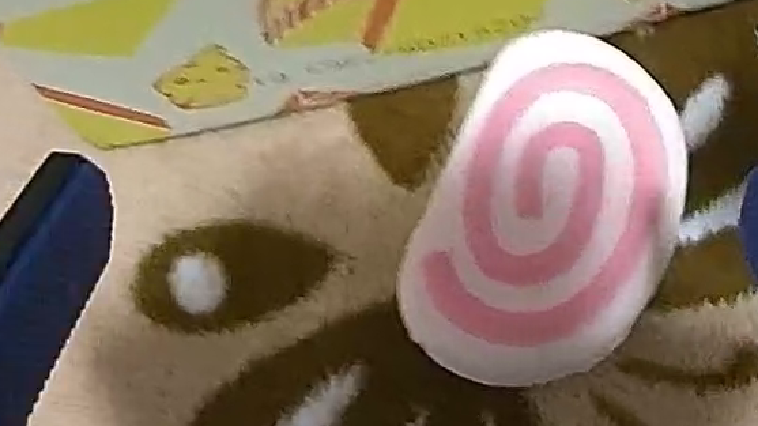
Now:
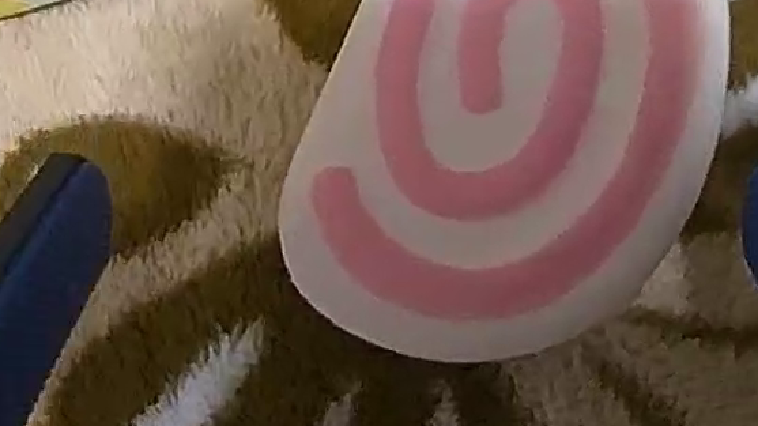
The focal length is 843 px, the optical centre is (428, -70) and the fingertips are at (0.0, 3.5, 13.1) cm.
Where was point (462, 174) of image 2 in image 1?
[517, 257]
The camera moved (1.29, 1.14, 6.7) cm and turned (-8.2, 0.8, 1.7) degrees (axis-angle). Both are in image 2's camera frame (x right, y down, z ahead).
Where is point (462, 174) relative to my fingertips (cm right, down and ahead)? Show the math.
Match in image 1: (517, 257)
Lens distortion: too large to triangulate
Estimated depth ≈ 10.3 cm
Right of the camera = (x - centre x) × depth / focal length = (462 - 428) × 10.3 / 843 = 0.4 cm
Down from the camera = (y - centre y) × depth / focal length = (174 - (-70)) × 10.3 / 843 = 3.0 cm
Offset = (right, down, depth) - fingertips = (0.4, 3.0, 10.3) - (0.0, 3.5, 13.1) = (0.4, -0.5, -2.8) cm
Between the fingers? maybe
